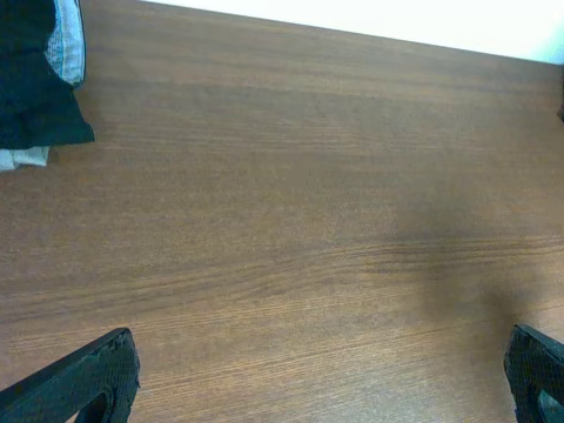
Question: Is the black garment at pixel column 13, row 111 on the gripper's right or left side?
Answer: Confirmed: left.

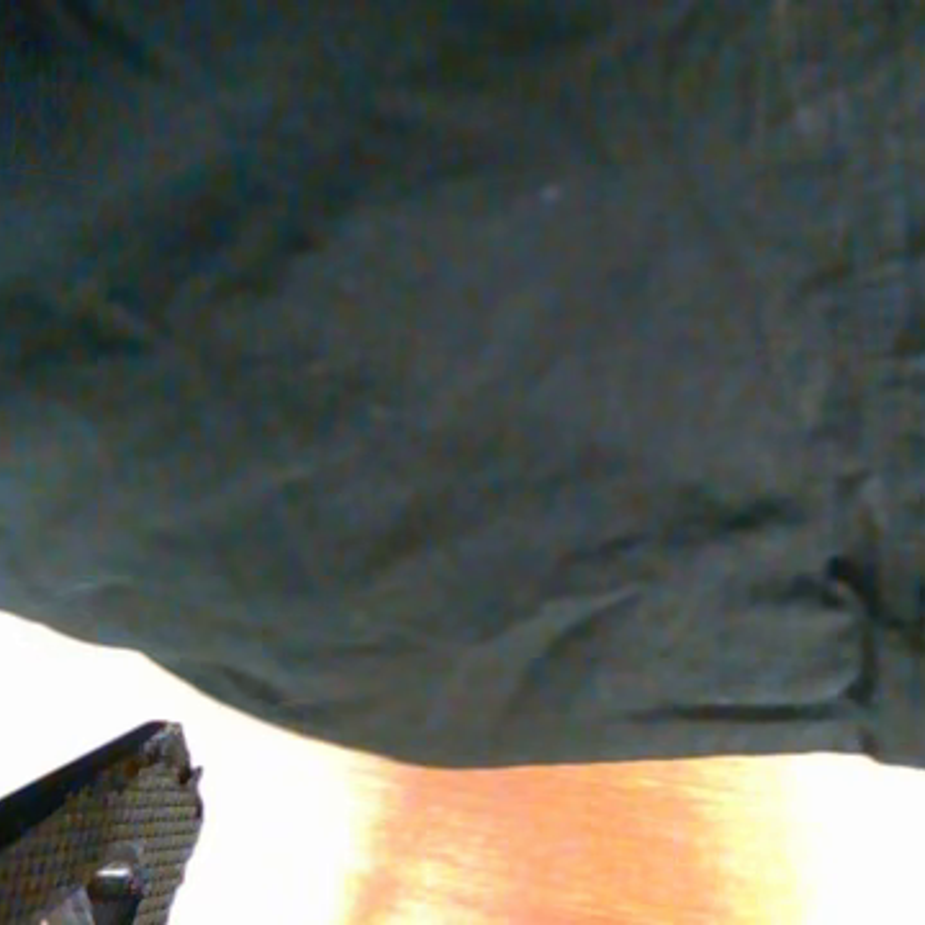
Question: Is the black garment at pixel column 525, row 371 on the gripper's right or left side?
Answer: Confirmed: left.

